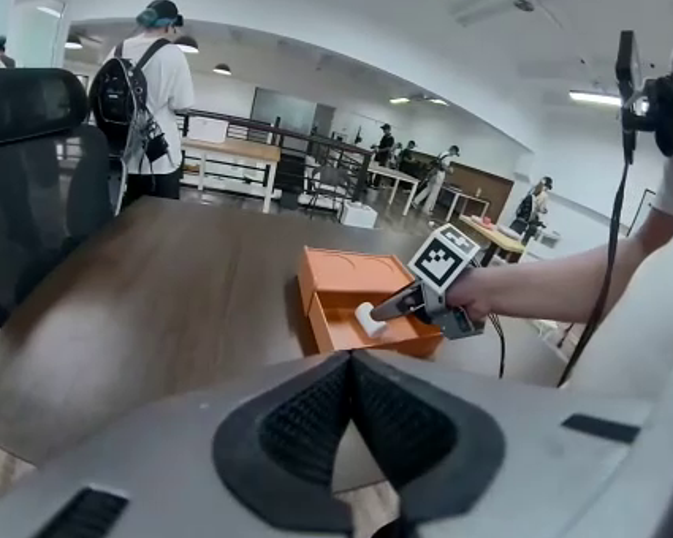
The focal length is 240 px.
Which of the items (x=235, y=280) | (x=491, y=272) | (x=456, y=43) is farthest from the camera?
(x=456, y=43)

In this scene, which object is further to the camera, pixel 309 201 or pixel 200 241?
pixel 309 201

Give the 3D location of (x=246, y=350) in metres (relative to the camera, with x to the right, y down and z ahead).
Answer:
(-0.145, 0.135, 0.373)

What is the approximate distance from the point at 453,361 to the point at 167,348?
0.53 m

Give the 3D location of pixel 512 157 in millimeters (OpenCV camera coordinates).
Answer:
(3777, -2279, 4029)

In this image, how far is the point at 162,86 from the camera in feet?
2.38

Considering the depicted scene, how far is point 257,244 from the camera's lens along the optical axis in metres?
0.65

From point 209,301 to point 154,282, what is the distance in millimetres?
127

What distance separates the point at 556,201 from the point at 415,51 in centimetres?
373.5

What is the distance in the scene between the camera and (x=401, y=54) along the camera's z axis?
2473mm

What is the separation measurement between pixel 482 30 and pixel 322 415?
4.54 metres

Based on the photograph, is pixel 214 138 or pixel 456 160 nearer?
pixel 214 138

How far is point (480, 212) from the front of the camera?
4886mm

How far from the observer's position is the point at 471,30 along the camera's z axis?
2.20 m

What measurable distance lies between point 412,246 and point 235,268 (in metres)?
0.70

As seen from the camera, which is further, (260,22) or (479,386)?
(260,22)

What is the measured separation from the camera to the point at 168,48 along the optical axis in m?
0.66

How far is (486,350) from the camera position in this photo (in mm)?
514

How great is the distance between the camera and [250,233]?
693mm

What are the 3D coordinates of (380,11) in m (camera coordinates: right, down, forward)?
(0.584, -3.391, 2.064)

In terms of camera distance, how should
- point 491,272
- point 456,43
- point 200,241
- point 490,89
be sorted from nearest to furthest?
point 491,272 → point 200,241 → point 456,43 → point 490,89

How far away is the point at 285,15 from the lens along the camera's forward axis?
1930mm

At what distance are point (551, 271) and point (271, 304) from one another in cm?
47.0
